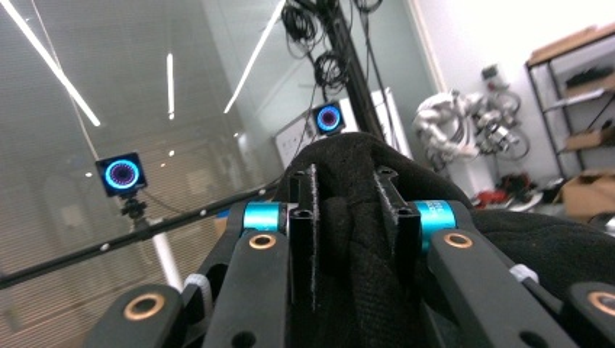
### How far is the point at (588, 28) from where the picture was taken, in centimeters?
It's about 240.5 cm away.

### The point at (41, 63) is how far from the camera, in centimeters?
The depth is 230.6 cm.

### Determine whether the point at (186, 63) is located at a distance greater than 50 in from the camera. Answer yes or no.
yes

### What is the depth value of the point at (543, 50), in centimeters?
The point at (543, 50) sits about 265.8 cm away.

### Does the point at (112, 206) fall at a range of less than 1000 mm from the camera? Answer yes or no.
no

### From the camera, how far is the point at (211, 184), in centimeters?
It's roughly 272.4 cm from the lens.

